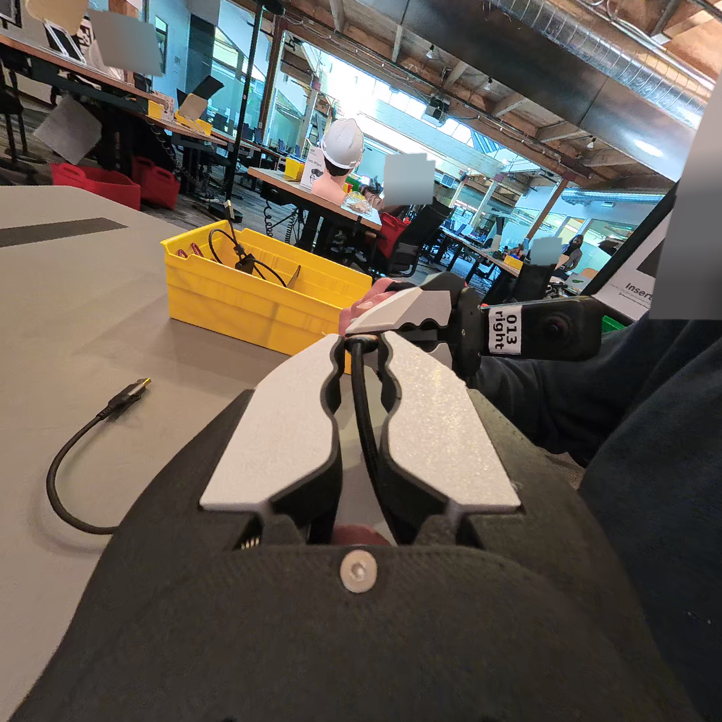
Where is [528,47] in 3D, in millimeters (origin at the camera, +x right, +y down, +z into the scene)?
(1717, -3212, 3104)

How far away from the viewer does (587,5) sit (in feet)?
8.61

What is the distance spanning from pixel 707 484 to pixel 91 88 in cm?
299.2

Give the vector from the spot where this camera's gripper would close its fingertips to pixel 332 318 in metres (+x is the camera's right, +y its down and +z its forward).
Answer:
(-0.039, -0.046, 0.261)

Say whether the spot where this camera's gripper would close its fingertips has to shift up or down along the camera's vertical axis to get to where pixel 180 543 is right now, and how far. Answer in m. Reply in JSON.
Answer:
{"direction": "down", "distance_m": 0.044}

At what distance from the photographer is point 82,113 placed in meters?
2.51

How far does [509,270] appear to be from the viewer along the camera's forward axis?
11.903 ft

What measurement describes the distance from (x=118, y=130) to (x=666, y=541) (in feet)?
12.48

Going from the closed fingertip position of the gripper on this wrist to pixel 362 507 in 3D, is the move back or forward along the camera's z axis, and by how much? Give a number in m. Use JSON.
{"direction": "forward", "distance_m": 0.145}

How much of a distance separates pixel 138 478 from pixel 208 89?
3.91 m

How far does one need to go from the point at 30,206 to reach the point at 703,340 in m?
0.94

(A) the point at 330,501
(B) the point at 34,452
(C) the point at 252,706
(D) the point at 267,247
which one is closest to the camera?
(C) the point at 252,706

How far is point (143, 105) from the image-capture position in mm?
2233

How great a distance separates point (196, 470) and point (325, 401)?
0.04m

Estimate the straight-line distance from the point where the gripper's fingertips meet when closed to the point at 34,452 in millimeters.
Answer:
263

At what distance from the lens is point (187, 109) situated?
2916 mm

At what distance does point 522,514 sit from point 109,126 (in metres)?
3.68

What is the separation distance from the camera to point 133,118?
250.1 centimetres

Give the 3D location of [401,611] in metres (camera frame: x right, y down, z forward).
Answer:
(0.006, 0.037, 0.045)

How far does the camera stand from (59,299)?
1.185 feet

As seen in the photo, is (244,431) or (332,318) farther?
(332,318)

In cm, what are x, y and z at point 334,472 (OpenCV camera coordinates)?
(-0.6, 2.7, 7.3)

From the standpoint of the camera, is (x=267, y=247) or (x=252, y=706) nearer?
(x=252, y=706)

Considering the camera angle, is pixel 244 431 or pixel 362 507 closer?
pixel 244 431

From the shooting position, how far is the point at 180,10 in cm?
498.4

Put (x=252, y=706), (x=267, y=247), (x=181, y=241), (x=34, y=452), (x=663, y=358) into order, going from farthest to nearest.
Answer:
(x=267, y=247) > (x=181, y=241) > (x=663, y=358) > (x=34, y=452) > (x=252, y=706)

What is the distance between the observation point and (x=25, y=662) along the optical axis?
5.78 inches
